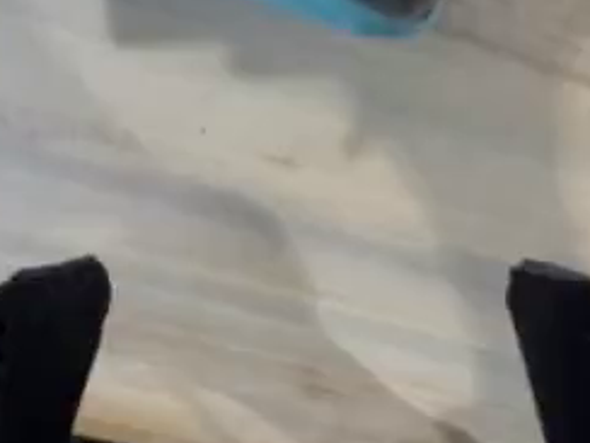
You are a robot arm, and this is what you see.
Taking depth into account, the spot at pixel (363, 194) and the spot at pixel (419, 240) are 1.4 inches apart.
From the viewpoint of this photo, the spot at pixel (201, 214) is 15.4 inches away.
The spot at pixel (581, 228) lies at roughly 15.8 inches from the camera.
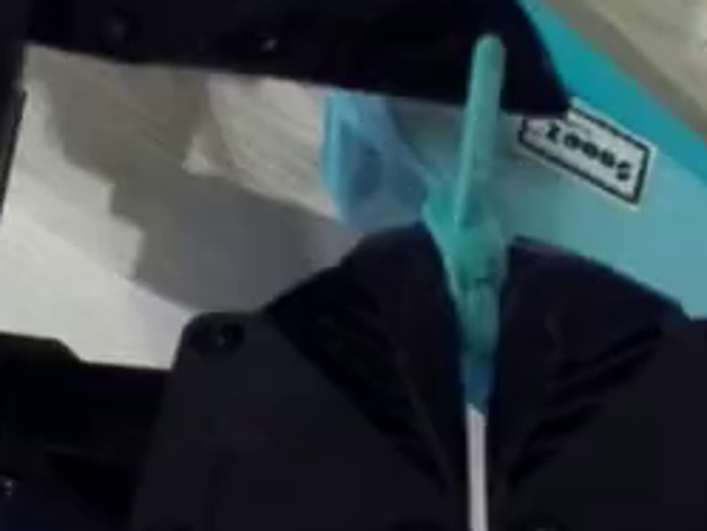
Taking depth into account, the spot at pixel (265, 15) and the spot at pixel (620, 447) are 3.2 inches apart.
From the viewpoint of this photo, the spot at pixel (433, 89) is 7.3 inches away.
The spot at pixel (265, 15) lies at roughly 6.1 inches from the camera.
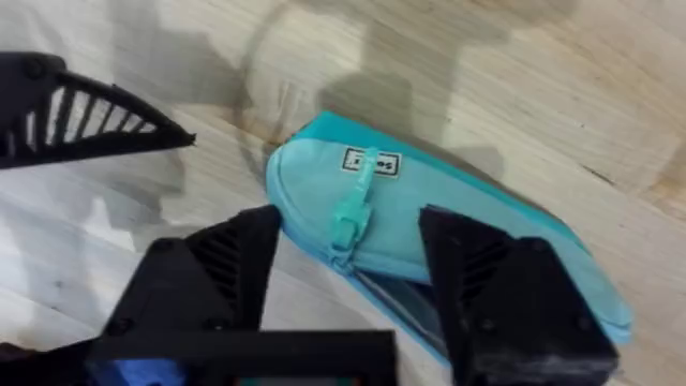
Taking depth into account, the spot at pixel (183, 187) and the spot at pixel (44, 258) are 5.7 inches apart.
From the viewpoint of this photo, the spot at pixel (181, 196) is 11.6 inches away.
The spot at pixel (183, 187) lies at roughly 11.5 inches from the camera.
